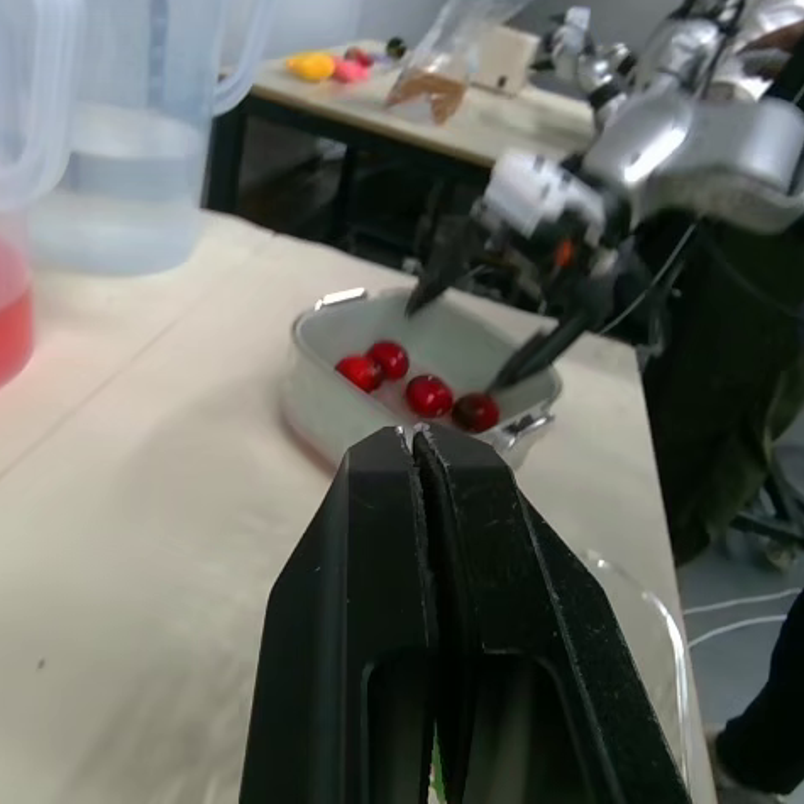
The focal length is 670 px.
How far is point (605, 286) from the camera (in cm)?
37.7
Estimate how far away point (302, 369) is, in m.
0.39
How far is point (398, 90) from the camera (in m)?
1.26
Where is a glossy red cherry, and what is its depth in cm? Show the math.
Pixel: (427, 393)
Edges: (407, 396), (452, 396)
Size in pixels = 452 - 407 = 45 px
True size ~ 3.1 cm
Depth = focal length * true size / size in pixels = 670 * 3.1 / 45 = 46.2 cm
